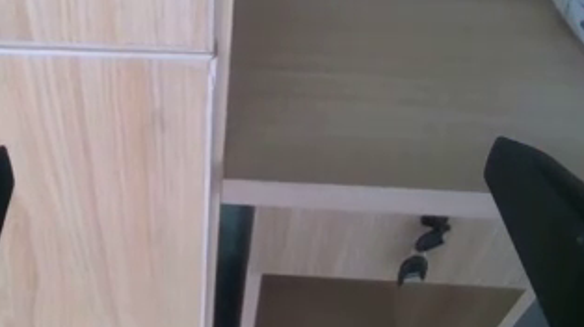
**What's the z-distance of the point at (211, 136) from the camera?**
Approx. 42.4 centimetres.

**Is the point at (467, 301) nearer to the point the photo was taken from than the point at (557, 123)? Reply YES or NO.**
NO.

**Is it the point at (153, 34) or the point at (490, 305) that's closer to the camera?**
The point at (153, 34).

